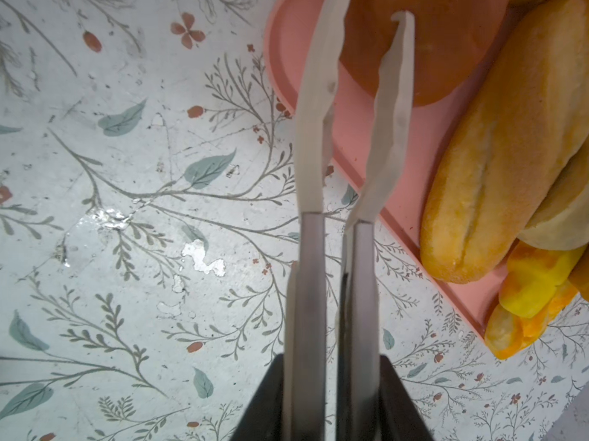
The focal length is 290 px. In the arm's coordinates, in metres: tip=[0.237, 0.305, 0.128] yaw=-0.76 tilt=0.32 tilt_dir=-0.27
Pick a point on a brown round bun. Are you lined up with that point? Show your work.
Brown round bun: at (435, 12)
Spot straight below the gripper: (329, 371)
Error right in the picture ~ 0.065 m
Error up in the picture ~ 0.114 m
Picture right, in the arm's axes = (cos(yaw), sin(yaw)) = (cos(-0.76), sin(-0.76)) = (0.725, -0.689)
Picture up, in the arm's axes = (-sin(yaw), cos(yaw)) = (0.689, 0.725)
Move = error right * picture right + error up * picture up = 0.065 * (0.725, -0.689) + 0.114 * (0.689, 0.725) = (0.126, 0.038) m
Target = tip + move = (0.237, 0.305) + (0.126, 0.038) = (0.363, 0.343) m
Length of the move = sqrt(0.126**2 + 0.038**2) = 0.132 m
Lined up (within 0.02 m)? 0.132 >= 0.02, so no
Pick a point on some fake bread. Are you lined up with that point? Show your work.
Fake bread: at (523, 136)
Spot straight below the gripper: (329, 371)
Error right in the picture ~ 0.142 m
Error up in the picture ~ 0.062 m
Picture right, in the arm's axes = (cos(yaw), sin(yaw)) = (cos(-0.76), sin(-0.76)) = (0.725, -0.689)
Picture up, in the arm's axes = (-sin(yaw), cos(yaw)) = (0.689, 0.725)
Move = error right * picture right + error up * picture up = 0.142 * (0.725, -0.689) + 0.062 * (0.689, 0.725) = (0.146, -0.053) m
Target = tip + move = (0.237, 0.305) + (0.146, -0.053) = (0.383, 0.252) m
Length of the move = sqrt(0.146**2 + (-0.053)**2) = 0.155 m
Lined up (within 0.02 m)? 0.155 >= 0.02, so no
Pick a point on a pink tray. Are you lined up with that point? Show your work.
Pink tray: at (303, 38)
Spot straight below the gripper: (329, 371)
Error right in the picture ~ 0.016 m (as if seen from straight overhead; perspective puts the point's pixel left of the landing spot)
Error up in the picture ~ 0.111 m
Picture right, in the arm's axes = (cos(yaw), sin(yaw)) = (cos(-0.76), sin(-0.76)) = (0.725, -0.689)
Picture up, in the arm's axes = (-sin(yaw), cos(yaw)) = (0.689, 0.725)
Move = error right * picture right + error up * picture up = 0.016 * (0.725, -0.689) + 0.111 * (0.689, 0.725) = (0.088, 0.069) m
Target = tip + move = (0.237, 0.305) + (0.088, 0.069) = (0.325, 0.374) m
Length of the move = sqrt(0.088**2 + 0.069**2) = 0.112 m
Lined up (within 0.02 m)? 0.112 >= 0.02, so no
